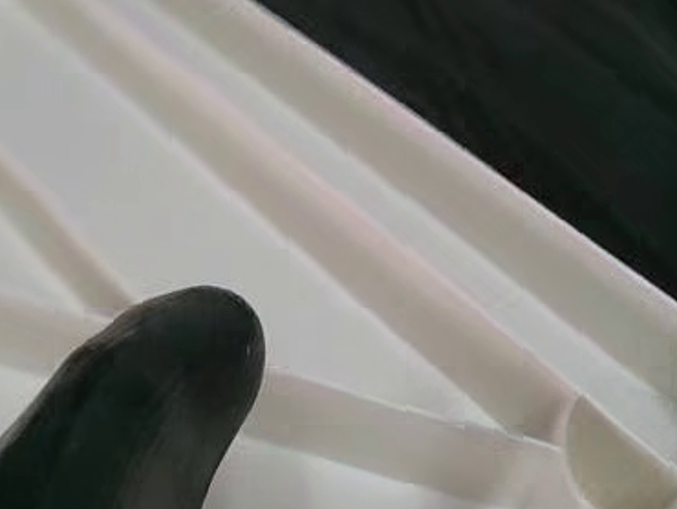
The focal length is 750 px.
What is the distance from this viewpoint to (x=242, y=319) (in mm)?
98

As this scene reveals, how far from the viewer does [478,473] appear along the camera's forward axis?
186mm

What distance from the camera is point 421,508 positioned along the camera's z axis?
0.605 feet

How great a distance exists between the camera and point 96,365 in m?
0.074

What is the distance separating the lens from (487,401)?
196 mm

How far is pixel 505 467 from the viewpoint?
18.5cm

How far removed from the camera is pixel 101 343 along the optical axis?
7.9 centimetres

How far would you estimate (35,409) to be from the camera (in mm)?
69
